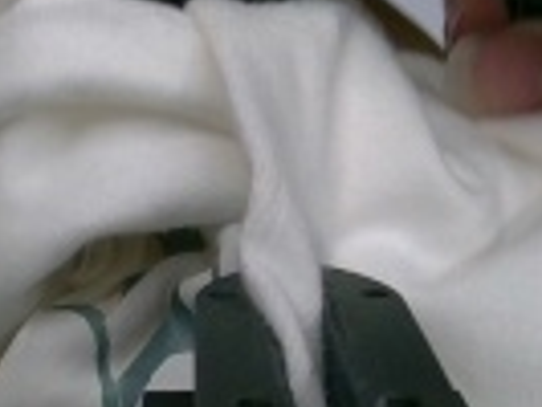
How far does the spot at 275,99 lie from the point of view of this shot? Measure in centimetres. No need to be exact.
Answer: 12
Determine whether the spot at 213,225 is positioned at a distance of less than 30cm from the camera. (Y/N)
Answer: Y
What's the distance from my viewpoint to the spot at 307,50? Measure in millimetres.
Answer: 123
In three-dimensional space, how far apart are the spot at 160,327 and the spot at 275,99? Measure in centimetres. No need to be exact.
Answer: 3
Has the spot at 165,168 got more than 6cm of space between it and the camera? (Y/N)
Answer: Y
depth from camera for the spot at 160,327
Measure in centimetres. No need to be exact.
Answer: 11
